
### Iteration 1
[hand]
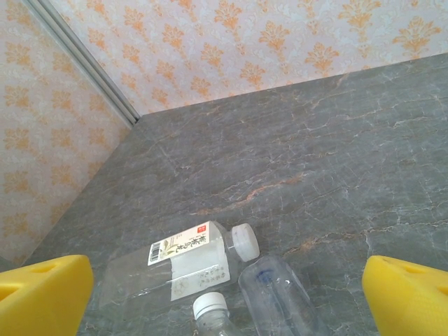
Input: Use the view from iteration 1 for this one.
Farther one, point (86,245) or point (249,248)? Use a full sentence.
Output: Of the two, point (86,245) and point (249,248), the farther is point (86,245).

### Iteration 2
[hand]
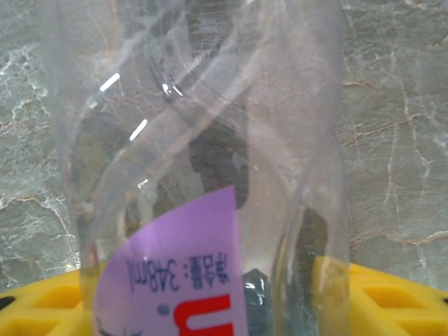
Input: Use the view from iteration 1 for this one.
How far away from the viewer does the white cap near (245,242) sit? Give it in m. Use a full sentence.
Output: Measured from the camera, the white cap near (245,242) is 0.290 m away.

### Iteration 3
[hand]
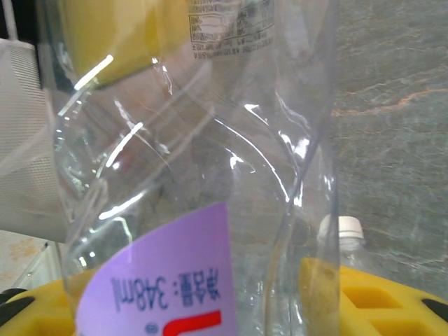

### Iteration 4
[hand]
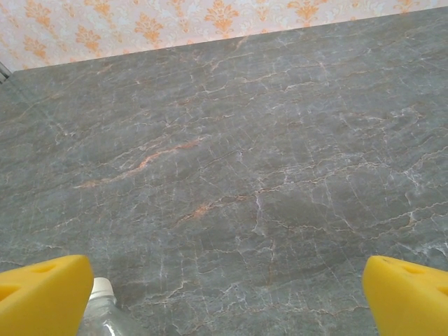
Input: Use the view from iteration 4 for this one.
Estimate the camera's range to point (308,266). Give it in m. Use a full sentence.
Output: Point (308,266) lies at roughly 0.232 m from the camera.
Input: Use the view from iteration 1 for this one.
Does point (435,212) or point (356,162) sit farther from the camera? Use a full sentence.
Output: Of point (435,212) and point (356,162), the more remote from the camera is point (356,162).
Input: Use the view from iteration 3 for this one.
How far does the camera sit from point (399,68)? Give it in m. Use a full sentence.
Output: Measured from the camera, point (399,68) is 0.316 m away.
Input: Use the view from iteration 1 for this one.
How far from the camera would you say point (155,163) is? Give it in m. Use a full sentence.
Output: From where the picture was taken, point (155,163) is about 0.572 m away.
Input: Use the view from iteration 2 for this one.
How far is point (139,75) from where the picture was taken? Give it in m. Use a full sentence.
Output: Judging by eye, point (139,75) is 0.086 m from the camera.
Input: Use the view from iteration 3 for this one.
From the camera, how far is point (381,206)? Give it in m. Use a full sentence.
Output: The picture puts point (381,206) at a depth of 0.256 m.
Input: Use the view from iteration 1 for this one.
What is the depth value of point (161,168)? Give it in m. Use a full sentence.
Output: Point (161,168) has a depth from the camera of 0.547 m.
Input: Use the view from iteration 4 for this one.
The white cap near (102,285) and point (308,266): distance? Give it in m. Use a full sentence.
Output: A straight line from the white cap near (102,285) to point (308,266) would be 0.174 m long.
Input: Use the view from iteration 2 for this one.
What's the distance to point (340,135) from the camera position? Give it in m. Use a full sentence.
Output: Point (340,135) sits 0.087 m from the camera.
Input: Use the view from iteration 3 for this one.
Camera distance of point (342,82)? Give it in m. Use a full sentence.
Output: Judging by eye, point (342,82) is 0.355 m from the camera.
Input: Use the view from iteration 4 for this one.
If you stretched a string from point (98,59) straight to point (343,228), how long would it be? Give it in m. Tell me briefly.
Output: Straight-line distance, point (98,59) to point (343,228): 0.563 m.
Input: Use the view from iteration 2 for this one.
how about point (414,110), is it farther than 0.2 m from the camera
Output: no
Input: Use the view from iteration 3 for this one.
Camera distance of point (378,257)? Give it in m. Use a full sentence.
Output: Seen from the camera, point (378,257) lies at a depth of 0.237 m.
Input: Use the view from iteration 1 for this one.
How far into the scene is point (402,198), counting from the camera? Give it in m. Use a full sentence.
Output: Point (402,198) has a depth from the camera of 0.289 m.
